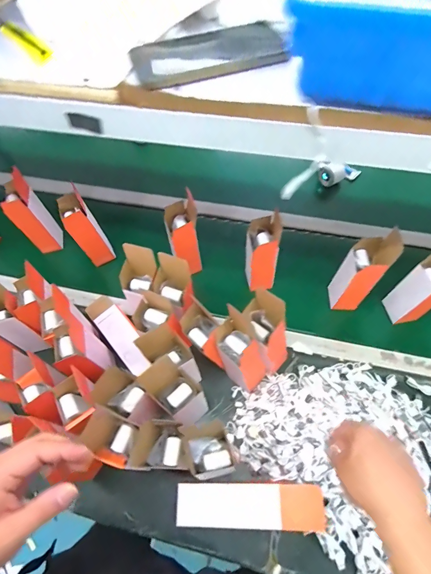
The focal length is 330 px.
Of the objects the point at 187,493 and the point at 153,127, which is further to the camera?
the point at 187,493

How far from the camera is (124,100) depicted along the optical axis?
0.333 metres

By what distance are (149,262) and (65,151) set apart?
31.65 inches

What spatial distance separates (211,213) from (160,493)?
66.9 centimetres

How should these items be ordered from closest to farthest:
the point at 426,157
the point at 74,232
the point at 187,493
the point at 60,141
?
the point at 426,157 → the point at 187,493 → the point at 74,232 → the point at 60,141

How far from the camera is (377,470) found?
13.09 inches

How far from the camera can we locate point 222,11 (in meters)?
0.373

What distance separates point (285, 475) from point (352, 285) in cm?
38.0

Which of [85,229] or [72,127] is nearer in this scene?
[72,127]

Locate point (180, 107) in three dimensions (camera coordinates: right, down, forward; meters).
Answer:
(-0.035, -0.178, 0.325)

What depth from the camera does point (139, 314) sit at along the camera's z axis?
24.17 inches

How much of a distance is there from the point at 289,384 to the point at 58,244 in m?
0.706

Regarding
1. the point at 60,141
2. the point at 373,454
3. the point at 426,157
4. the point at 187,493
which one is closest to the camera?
the point at 426,157

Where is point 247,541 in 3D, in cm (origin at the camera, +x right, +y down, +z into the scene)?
(5.7, 45.0, 58.1)

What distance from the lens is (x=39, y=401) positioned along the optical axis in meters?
0.525

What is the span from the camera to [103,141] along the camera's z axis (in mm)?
1131

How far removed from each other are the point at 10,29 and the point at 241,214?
2.014 feet

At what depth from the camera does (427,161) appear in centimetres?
30.9

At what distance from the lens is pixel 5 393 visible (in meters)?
0.560

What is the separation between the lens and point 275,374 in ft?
2.355

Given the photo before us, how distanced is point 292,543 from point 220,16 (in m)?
0.793

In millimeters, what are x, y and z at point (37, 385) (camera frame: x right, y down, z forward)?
(-312, 173, 575)
